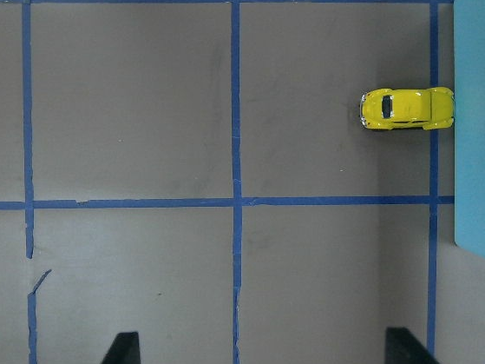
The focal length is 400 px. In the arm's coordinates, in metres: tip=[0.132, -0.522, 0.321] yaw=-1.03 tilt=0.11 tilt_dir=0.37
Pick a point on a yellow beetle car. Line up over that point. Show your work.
Yellow beetle car: at (387, 109)
Going straight down, the gripper lands at: (236, 246)
Offset right in the image ~ 0.170 m
Offset up in the image ~ 0.153 m
Image right, in the arm's axes = (cos(yaw), sin(yaw)) = (cos(-1.03), sin(-1.03)) = (0.515, -0.857)
Image up, in the arm's axes = (-sin(yaw), cos(yaw)) = (0.857, 0.515)
Move = offset right * image right + offset up * image up = 0.170 * (0.515, -0.857) + 0.153 * (0.857, 0.515) = (0.219, -0.067) m
Goal = tip + move = (0.132, -0.522) + (0.219, -0.067) = (0.351, -0.589) m
Length of the move = sqrt(0.219**2 + (-0.067)**2) = 0.229 m
Lined up before moving (within 0.02 m)? 0.229 >= 0.02, so no
